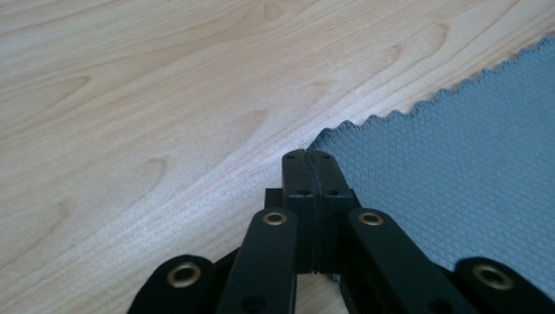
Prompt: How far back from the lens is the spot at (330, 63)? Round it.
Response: 15 cm

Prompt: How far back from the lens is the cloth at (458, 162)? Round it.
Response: 11 cm

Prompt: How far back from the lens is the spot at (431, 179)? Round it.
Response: 10 cm

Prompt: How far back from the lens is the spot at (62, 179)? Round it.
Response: 12 cm

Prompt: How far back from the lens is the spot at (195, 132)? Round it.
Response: 13 cm

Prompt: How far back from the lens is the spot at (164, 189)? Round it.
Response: 12 cm

